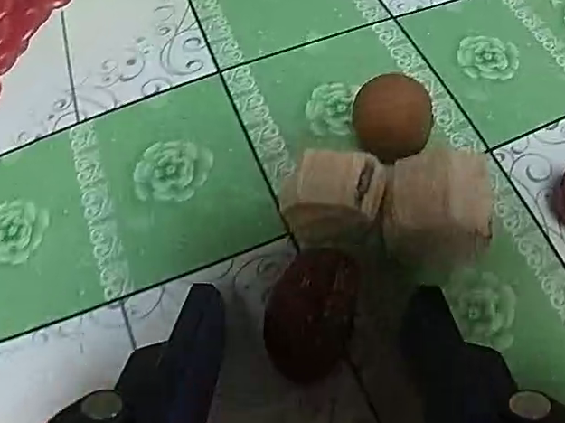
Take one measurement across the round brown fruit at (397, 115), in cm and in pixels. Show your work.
Physical size ≈ 2.0 cm
Edge pixels: (353, 127), (431, 107)
Size in pixels = √((431 − 353)² + (127 − 107)²) = 81 px
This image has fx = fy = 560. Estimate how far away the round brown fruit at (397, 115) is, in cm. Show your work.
Depth = focal length × physical size ÷ size in pixels = 560 × 2.0 ÷ 81 = 13.8 cm
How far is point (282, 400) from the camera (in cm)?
11.3
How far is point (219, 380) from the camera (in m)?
0.115
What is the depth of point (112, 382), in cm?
11.4
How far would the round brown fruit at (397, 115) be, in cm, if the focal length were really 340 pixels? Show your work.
Depth = focal length × physical size ÷ size in pixels = 340 × 2.0 ÷ 81 = 8.4 cm
